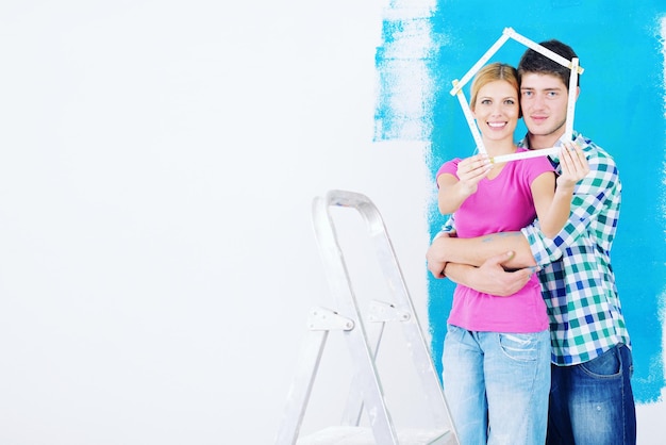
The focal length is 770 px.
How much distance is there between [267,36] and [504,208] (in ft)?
4.17

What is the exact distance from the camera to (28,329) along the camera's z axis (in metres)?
2.69

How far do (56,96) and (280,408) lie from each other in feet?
4.41

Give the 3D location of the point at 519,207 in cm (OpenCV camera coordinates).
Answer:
(41, -3, 168)

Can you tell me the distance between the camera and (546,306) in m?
1.76

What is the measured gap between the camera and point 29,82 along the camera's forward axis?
275cm

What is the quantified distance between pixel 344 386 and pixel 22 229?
49.5 inches

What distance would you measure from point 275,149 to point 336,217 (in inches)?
12.5

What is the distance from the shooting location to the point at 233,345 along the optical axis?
2.58 m

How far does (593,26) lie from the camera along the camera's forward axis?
237 cm

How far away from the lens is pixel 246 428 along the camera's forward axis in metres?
2.57

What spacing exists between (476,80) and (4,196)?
1790 mm

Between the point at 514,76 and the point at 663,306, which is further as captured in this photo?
the point at 663,306

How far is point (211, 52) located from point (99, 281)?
34.7 inches

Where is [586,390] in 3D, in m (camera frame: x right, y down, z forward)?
(0.57, 0.38, 1.73)

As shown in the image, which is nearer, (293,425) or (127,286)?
(293,425)

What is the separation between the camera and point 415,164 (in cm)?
246

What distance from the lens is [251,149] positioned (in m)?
2.60

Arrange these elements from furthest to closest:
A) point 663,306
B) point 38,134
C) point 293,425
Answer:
point 38,134 → point 663,306 → point 293,425

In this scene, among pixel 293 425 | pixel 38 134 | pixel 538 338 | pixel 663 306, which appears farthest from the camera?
pixel 38 134

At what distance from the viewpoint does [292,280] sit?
8.37 ft

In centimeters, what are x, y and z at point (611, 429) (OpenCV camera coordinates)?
(63, 47, 173)

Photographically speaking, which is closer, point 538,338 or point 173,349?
point 538,338
